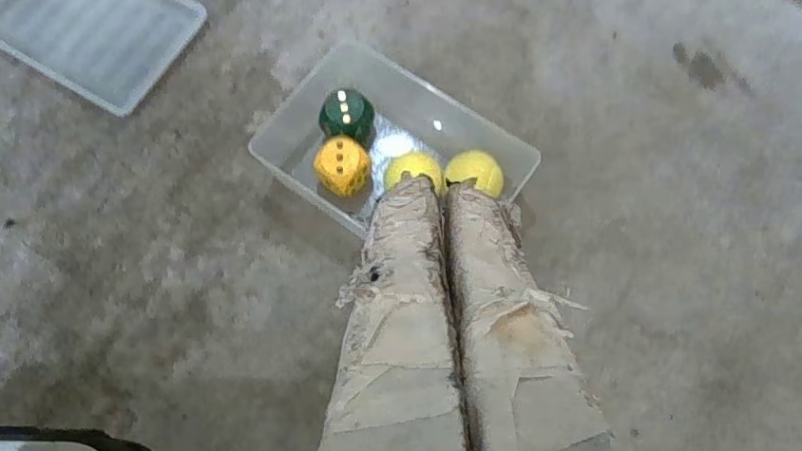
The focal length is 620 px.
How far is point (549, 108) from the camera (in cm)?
73.6
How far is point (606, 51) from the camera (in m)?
0.757
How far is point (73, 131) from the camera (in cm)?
75.7
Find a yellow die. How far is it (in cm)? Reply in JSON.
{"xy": [340, 161], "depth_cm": 66.9}
